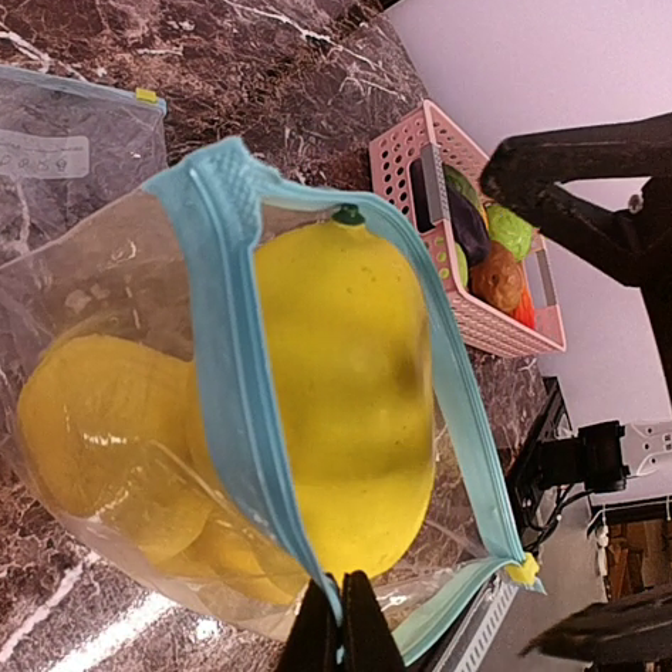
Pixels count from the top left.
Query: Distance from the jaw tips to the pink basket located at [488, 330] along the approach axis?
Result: roughly 38.4 centimeters
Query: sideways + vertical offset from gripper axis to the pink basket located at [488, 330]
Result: 16.0 centimeters to the right, 10.7 centimeters down
